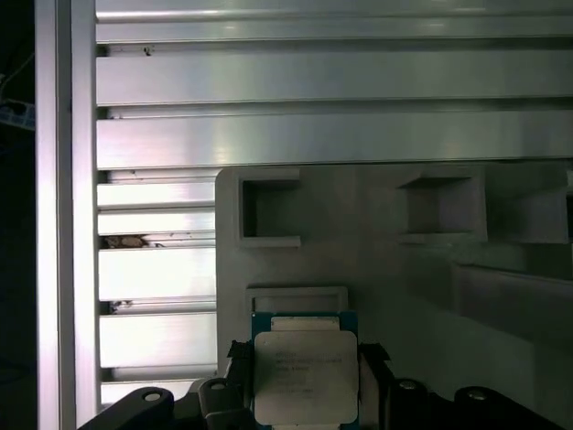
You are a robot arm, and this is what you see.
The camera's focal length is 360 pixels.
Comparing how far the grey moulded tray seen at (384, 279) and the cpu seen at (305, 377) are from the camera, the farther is the grey moulded tray.
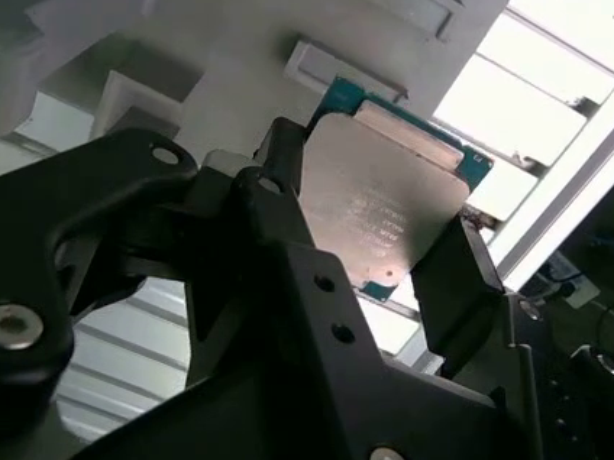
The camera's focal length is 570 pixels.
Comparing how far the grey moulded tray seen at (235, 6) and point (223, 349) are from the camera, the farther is the grey moulded tray seen at (235, 6).
